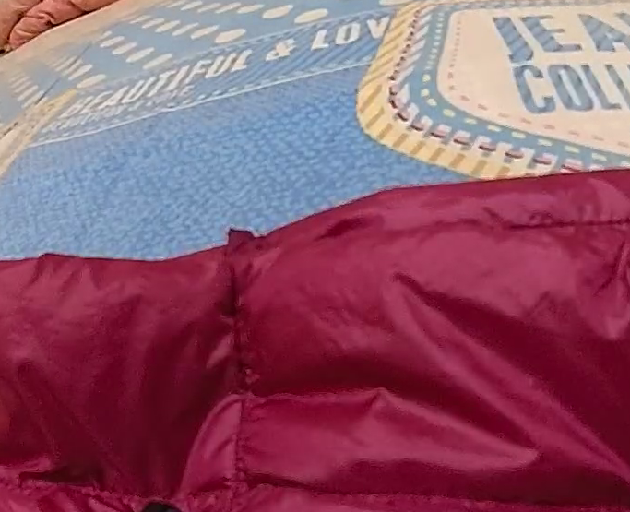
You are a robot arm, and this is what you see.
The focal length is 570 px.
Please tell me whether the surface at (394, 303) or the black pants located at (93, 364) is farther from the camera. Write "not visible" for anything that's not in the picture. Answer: not visible
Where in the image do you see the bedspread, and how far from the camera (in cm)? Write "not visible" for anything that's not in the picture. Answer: (254, 122), 30.7 centimeters
